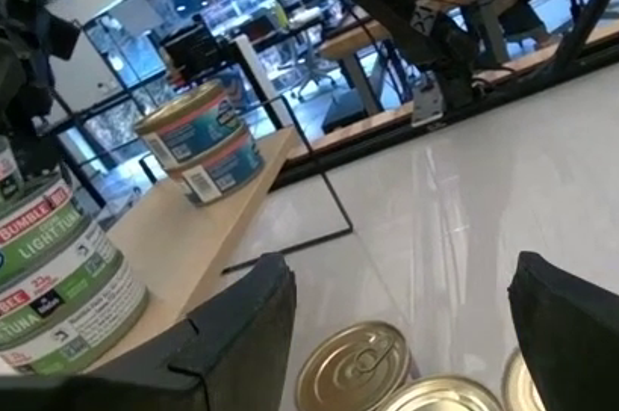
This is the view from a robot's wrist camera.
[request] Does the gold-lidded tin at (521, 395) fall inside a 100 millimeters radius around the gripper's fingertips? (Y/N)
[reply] N
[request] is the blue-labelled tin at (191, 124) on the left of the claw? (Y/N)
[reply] Y
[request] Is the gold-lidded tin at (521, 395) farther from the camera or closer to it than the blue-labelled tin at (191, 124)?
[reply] closer
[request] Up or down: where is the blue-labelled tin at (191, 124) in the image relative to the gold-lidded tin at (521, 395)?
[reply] up
